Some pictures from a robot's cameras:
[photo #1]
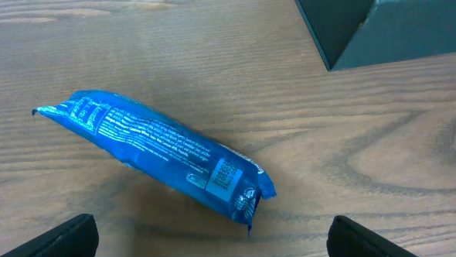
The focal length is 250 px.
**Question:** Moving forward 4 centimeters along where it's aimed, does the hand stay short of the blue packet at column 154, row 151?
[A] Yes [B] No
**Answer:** A

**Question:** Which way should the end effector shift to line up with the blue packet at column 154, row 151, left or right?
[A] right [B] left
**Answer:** B

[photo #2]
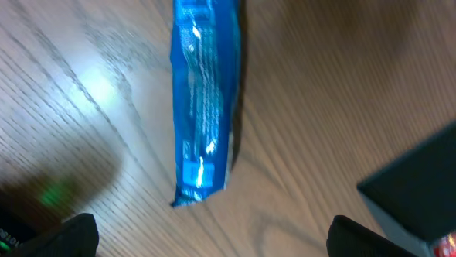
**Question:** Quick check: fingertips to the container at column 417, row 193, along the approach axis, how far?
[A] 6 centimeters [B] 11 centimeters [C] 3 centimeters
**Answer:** B

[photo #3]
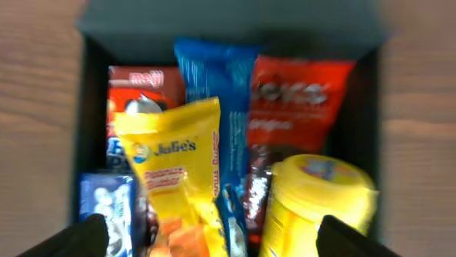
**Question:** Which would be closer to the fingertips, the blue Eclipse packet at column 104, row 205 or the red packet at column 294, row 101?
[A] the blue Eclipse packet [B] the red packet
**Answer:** A

